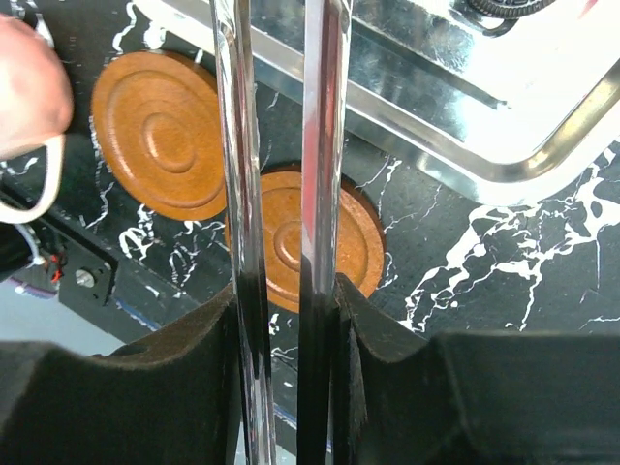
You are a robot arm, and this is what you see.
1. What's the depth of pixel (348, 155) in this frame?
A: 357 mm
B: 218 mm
B
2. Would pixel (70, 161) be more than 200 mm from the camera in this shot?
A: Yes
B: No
A
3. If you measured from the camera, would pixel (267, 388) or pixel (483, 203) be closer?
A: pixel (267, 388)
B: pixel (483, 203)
A
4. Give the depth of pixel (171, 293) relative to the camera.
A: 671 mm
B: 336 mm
B
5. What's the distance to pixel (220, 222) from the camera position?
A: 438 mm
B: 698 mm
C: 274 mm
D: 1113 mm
C
